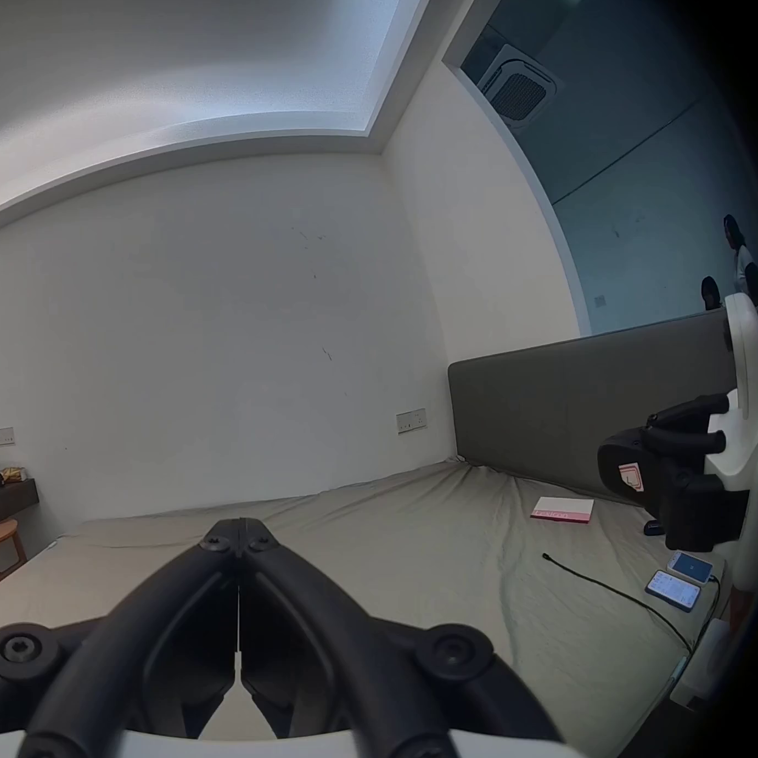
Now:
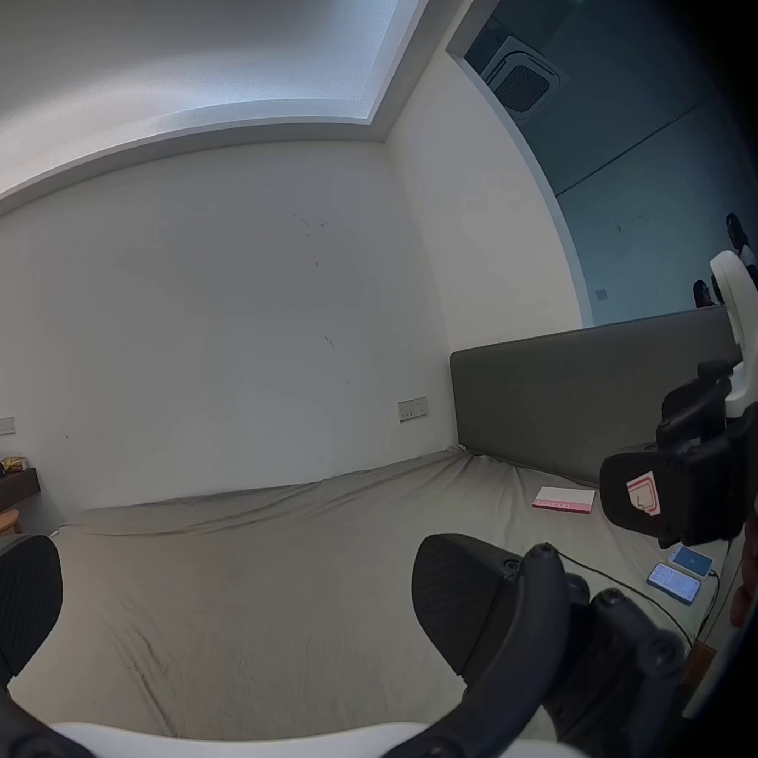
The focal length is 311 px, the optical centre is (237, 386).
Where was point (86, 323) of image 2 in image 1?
[86, 335]
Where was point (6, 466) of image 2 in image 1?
[5, 476]
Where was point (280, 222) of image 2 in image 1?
[278, 235]
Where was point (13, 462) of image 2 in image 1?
[12, 473]
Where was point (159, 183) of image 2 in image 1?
[159, 196]
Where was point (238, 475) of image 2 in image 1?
[237, 488]
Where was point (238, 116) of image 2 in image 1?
[237, 129]
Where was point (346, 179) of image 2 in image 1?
[344, 192]
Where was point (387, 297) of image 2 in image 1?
[385, 309]
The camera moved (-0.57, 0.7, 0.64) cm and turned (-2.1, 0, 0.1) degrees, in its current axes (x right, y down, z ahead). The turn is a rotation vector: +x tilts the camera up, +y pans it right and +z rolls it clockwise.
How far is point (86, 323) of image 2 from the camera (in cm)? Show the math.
Match in image 1: (86, 335)
Lens distortion: too large to triangulate
Estimated depth ~ 143.4 cm
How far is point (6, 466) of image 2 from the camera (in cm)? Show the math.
Match in image 1: (5, 476)
Lens distortion: too large to triangulate
Estimated depth ~ 130.3 cm
